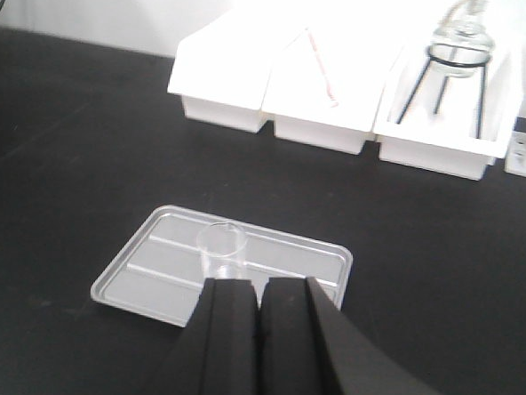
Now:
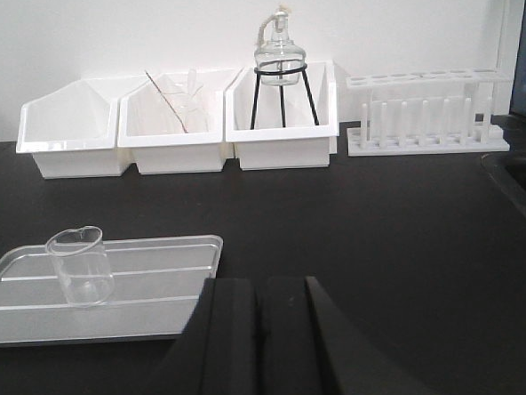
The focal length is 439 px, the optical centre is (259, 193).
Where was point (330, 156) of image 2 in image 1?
[485, 167]
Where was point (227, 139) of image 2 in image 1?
[375, 130]
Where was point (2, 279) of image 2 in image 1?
[150, 237]
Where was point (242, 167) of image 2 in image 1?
[381, 157]
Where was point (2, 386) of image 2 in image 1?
[148, 358]
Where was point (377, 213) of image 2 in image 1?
[523, 266]
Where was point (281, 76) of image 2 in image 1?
[455, 68]
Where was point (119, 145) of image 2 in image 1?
[263, 109]
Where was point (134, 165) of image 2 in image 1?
[271, 123]
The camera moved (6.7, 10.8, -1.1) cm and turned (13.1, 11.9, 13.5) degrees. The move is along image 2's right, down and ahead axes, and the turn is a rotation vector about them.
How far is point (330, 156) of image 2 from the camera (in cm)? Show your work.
In image 1: (485, 167)
Lens distortion: small
With the camera's turn undone = (485, 167) rotated by (-13.1, -11.9, -13.5) degrees = (380, 227)
Parallax in y = 227 − 156 = 71 px
Pixels from centre = 227 − 193 = 34 px
Depth = (focal length × move down − pixels from centre × move ahead) / parallax = (439 × 10.8 − 34 × (-1.1)) / 71 = (4741.2 − (-37.4)) / 71 = 4778.6 / 71 = 67.3 cm
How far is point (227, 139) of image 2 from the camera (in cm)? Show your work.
In image 1: (375, 130)
Lens distortion: small
With the camera's turn undone = (375, 130) rotated by (-13.1, -11.9, -13.5) degrees = (275, 217)
Parallax in y = 217 − 139 = 78 px
Pixels from centre = 217 − 193 = 24 px
Depth = (focal length × move down − pixels from centre × move ahead) / parallax = (439 × 10.8 − 24 × (-1.1)) / 78 = (4741.2 − (-26.4)) / 78 = 4767.6 / 78 = 61.1 cm
